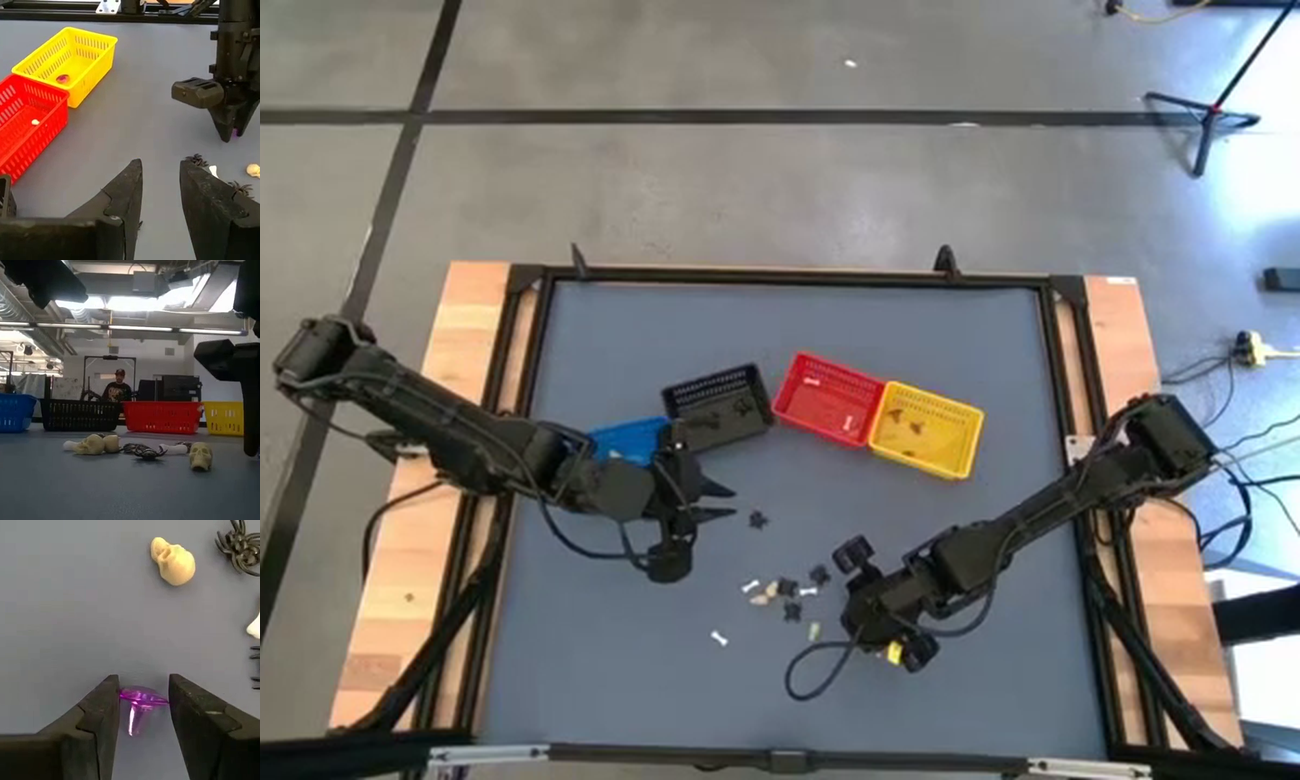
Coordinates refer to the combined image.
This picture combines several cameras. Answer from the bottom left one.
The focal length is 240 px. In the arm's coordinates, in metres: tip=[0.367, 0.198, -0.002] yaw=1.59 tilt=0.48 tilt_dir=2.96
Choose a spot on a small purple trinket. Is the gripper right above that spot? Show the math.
Small purple trinket: at (138, 703)
Spot straight below the gripper: (142, 688)
Offset right in the image: about -0.002 m
Offset up in the image: about -0.007 m
Image right, in the arm's axes = (cos(yaw), sin(yaw)) = (cos(1.59), sin(1.59)) = (-0.019, 1.000)
Image up, in the arm's axes = (-sin(yaw), cos(yaw)) = (-1.000, -0.019)
Move = offset right * image right + offset up * image up = -0.002 * (-0.019, 1.000) + (-0.007) * (-1.000, -0.019) = (0.007, -0.002) m
Target = tip + move = (0.367, 0.198) + (0.007, -0.002) = (0.374, 0.196) m
Length of the move = sqrt(0.007^2 + (-0.002)^2) = 0.007 m
Lined up (within 0.02 m)? 0.007 < 0.02, so yes
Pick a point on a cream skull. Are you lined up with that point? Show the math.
Cream skull: at (173, 561)
Spot straight below the gripper: (142, 688)
Offset right in the image: about 0.012 m
Offset up in the image: about 0.056 m
Image right, in the arm's axes = (cos(yaw), sin(yaw)) = (cos(1.59), sin(1.59)) = (-0.019, 1.000)
Image up, in the arm's axes = (-sin(yaw), cos(yaw)) = (-1.000, -0.019)
Move = offset right * image right + offset up * image up = 0.012 * (-0.019, 1.000) + 0.056 * (-1.000, -0.019) = (-0.056, 0.011) m
Target = tip + move = (0.367, 0.198) + (-0.056, 0.011) = (0.311, 0.209) m
Length of the move = sqrt((-0.056)^2 + 0.011^2) = 0.057 m
Lined up (within 0.02 m)? 0.057 >= 0.02, so no
